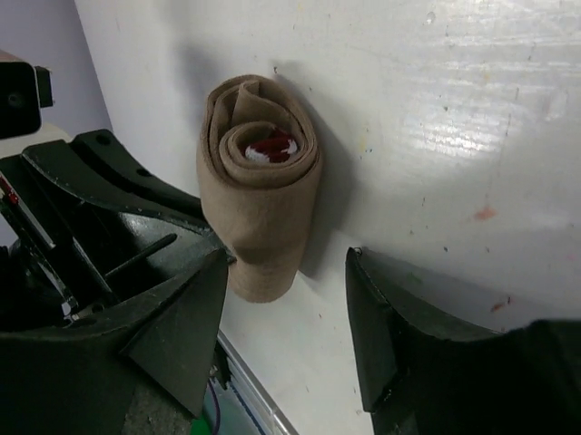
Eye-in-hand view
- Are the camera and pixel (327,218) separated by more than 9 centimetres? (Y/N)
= Y
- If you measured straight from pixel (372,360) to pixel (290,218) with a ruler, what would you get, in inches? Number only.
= 2.6
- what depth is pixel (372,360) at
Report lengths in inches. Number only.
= 3.6
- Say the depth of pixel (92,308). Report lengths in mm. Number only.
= 188
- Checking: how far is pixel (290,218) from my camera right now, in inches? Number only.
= 5.6
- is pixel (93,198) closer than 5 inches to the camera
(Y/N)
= N
